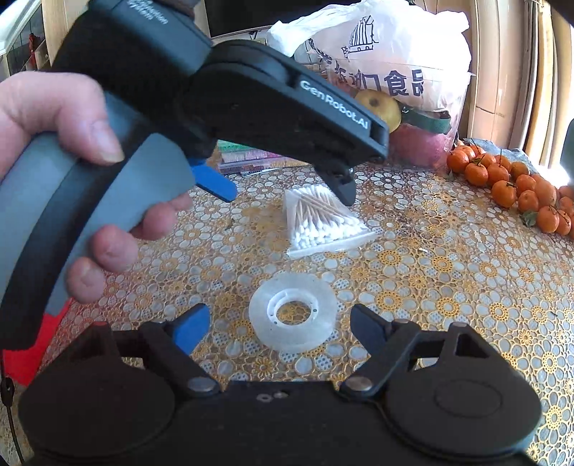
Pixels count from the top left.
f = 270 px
The translucent tape roll measures 59 mm across.
The camera is separated from the translucent tape roll by 190 mm.
